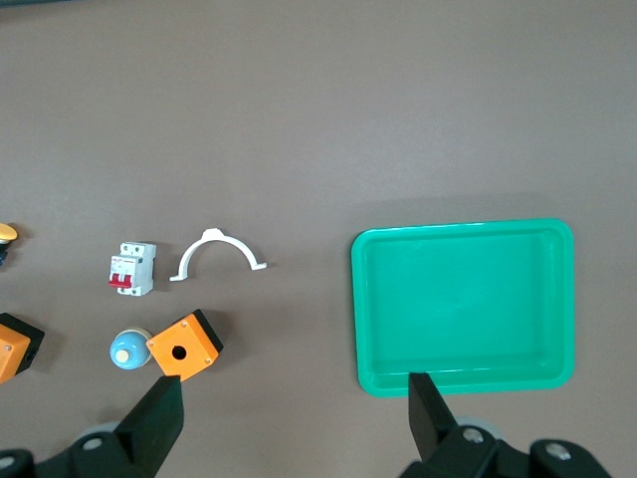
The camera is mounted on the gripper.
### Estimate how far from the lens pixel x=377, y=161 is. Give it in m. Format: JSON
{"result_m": 0.594}

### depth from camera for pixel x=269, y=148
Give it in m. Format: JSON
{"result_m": 0.596}

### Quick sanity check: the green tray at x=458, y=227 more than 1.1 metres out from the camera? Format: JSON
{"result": false}

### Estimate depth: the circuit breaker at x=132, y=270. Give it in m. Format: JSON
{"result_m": 0.553}

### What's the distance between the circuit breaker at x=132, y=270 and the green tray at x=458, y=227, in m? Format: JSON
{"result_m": 0.483}

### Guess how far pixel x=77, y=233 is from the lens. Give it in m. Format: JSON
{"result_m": 0.616}

